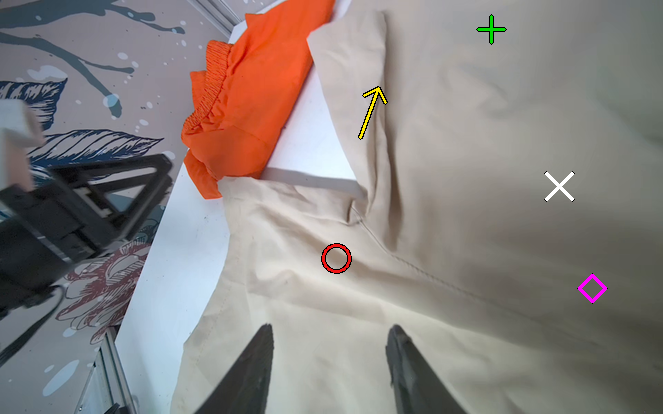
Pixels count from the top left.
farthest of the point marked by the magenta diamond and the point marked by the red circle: The point marked by the red circle.
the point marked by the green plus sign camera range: 0.187 metres.
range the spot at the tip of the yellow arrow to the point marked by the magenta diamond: 0.196 metres.
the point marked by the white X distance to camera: 0.138 metres.
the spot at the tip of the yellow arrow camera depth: 0.219 metres.
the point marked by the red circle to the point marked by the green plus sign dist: 0.218 metres.
